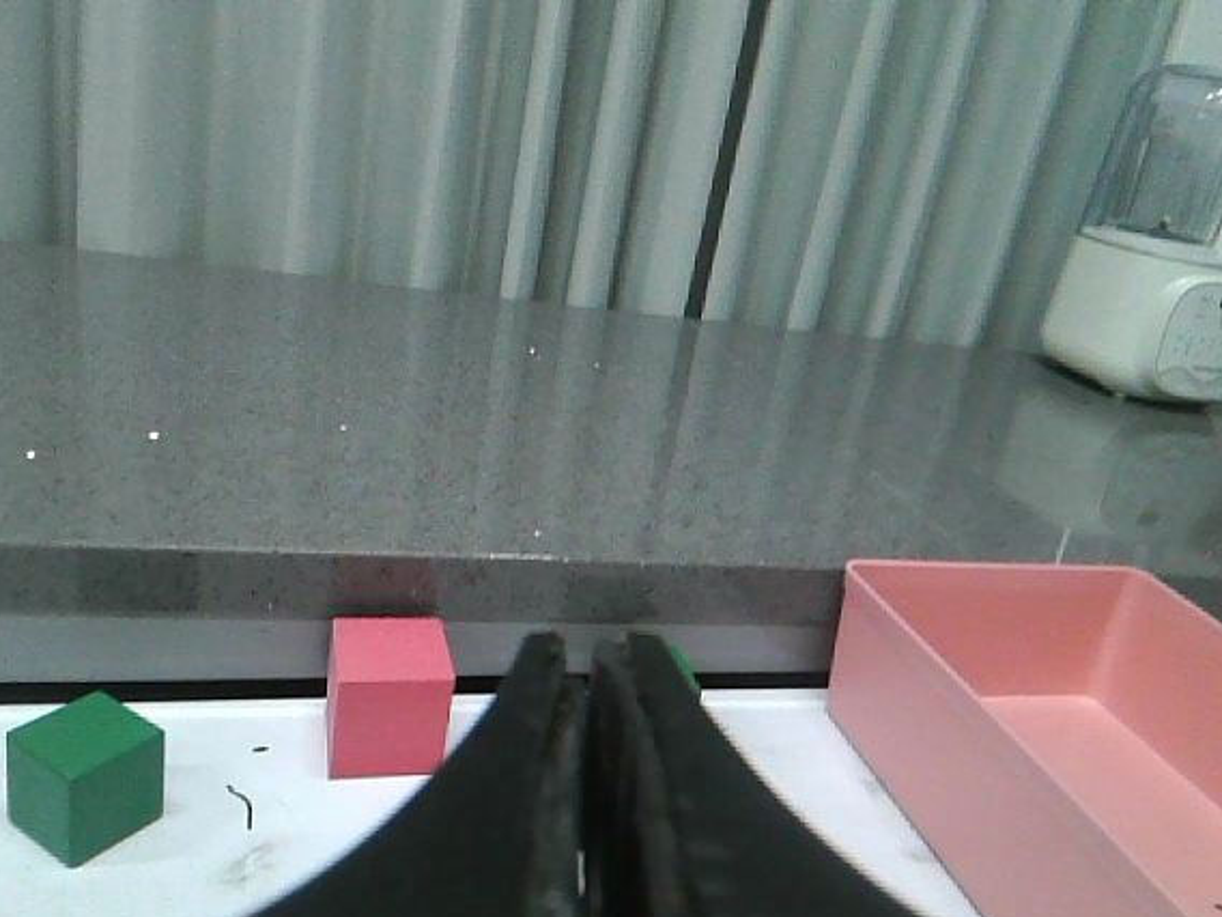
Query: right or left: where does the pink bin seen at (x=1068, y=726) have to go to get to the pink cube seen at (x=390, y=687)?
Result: left
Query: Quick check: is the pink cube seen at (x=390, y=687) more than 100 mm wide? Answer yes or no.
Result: No.
